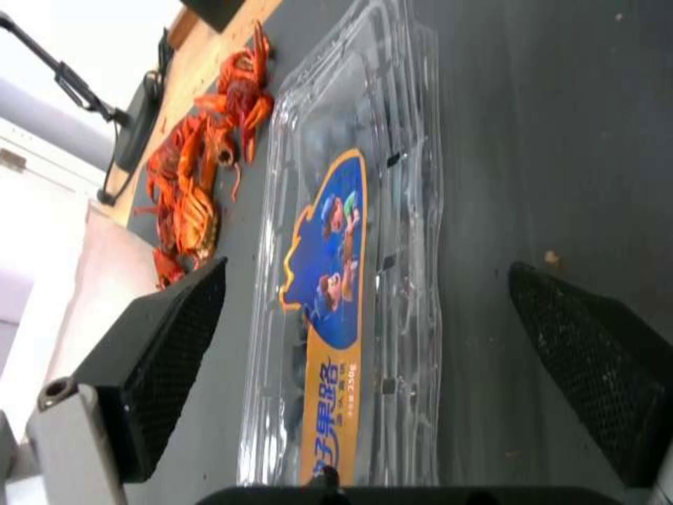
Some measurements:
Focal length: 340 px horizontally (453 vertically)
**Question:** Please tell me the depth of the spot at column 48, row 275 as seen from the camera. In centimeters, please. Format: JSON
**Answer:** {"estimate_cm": 41.2}

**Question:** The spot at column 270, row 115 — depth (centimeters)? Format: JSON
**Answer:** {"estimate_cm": 29.9}

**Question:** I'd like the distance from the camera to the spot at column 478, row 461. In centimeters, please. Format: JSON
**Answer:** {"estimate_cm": 12.7}

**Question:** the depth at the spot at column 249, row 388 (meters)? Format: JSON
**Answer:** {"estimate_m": 0.227}

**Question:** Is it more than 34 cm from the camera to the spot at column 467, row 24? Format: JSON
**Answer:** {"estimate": false}

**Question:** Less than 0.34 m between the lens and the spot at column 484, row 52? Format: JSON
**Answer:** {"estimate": true}

